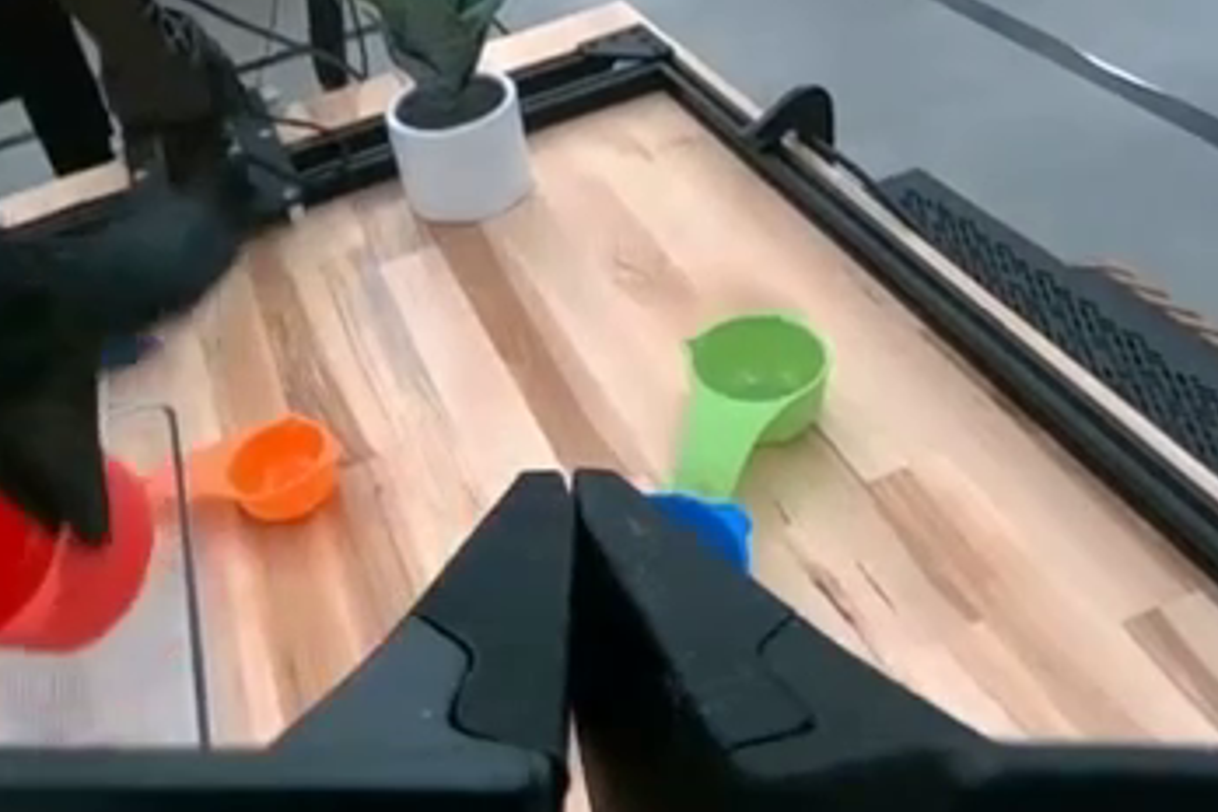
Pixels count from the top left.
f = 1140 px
**The orange measuring cup at x=271, y=467 would linger in the frame longest under a pan in which direction, left or right? Return JSON.**
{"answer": "left"}

**Which side of the green cup at x=761, y=355, right or left in the camera view, faces away from the orange measuring cup at x=271, y=467? Return JSON.**
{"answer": "right"}

